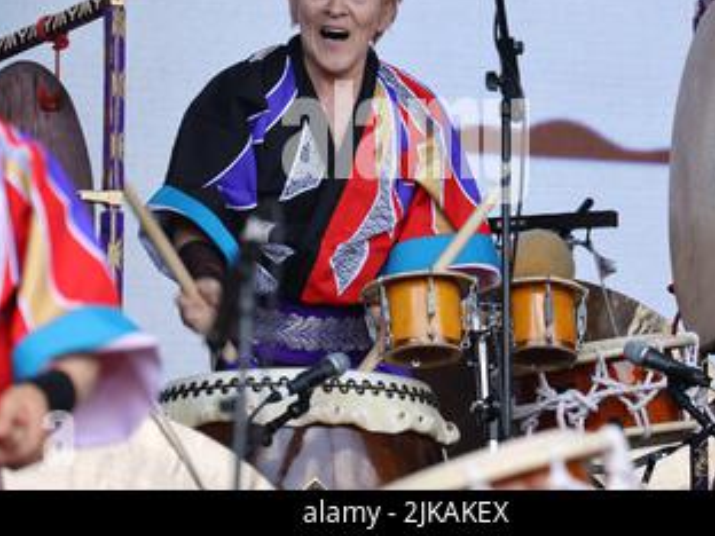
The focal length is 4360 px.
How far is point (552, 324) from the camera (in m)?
8.172
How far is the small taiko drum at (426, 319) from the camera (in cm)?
755.5
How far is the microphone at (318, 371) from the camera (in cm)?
691.4
